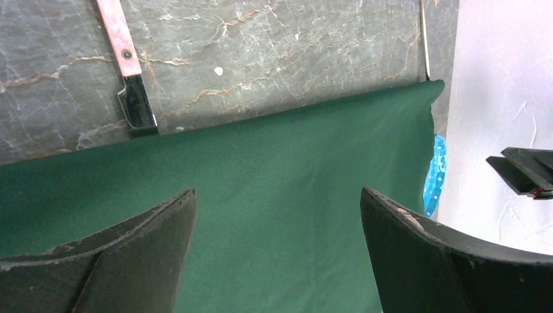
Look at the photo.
Swinging the camera right or left would put the shiny utensil handle at (x=112, y=13) closer to the centre of view. Which is it?
Answer: left
If this photo were flipped upside down, would the shiny utensil handle at (x=112, y=13) appear below the knife at (x=133, y=100)?
Answer: yes
Hit the knife at (x=133, y=100) from its right side, as seen in the image: would it move toward the picture's middle?
Answer: no
